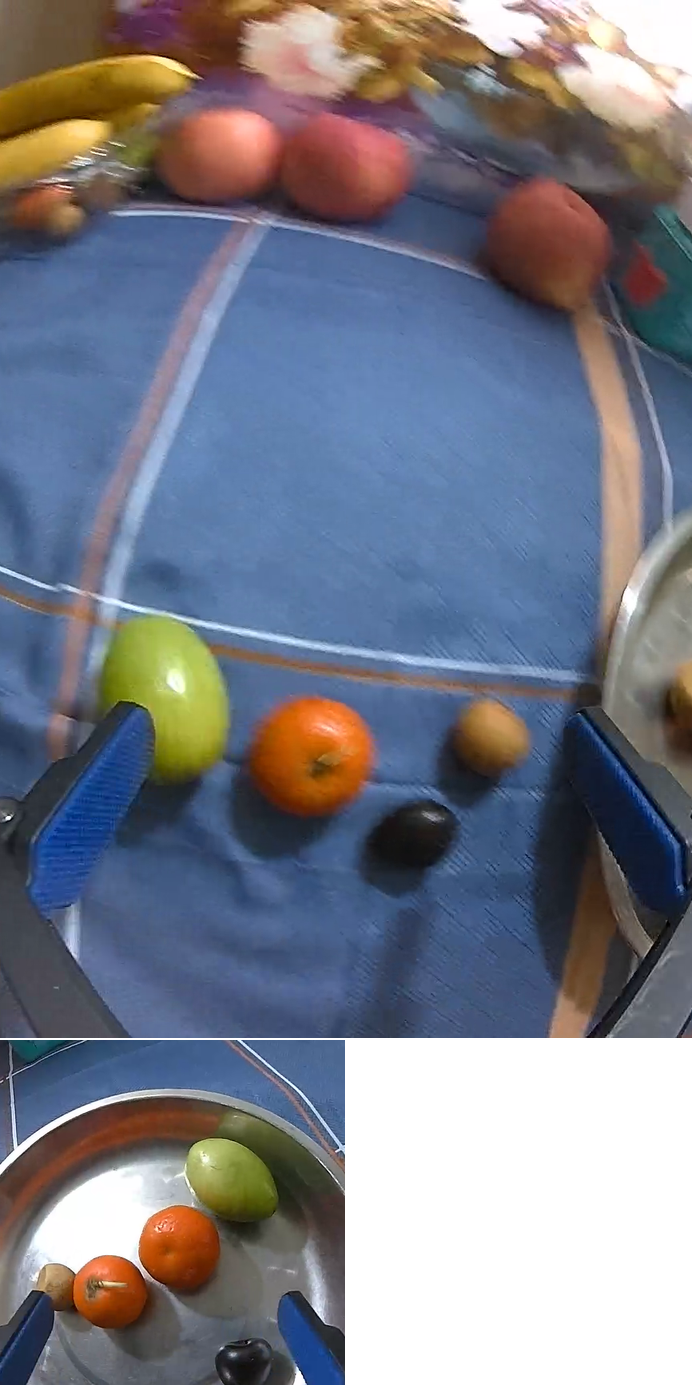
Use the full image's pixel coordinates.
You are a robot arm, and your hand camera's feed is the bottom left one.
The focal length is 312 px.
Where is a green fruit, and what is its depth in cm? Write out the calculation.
Location: (231, 1180)
Edges: (193, 1143), (267, 1218)
Apparent size = sqrt((267 - 193)^2 + (1218 - 1143)^2) = 105 px
Real size ≈ 5.3 cm
Distance from the camera = focal length * real size / apparent size = 312 * 5.3 / 105 = 15.7 cm
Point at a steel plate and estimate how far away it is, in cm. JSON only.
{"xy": [3, 1186], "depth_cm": 17.4}
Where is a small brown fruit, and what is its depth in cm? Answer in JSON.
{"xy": [57, 1285], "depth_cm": 15.1}
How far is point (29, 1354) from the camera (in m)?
0.085
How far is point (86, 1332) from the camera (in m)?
0.159
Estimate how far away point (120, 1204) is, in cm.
18.6
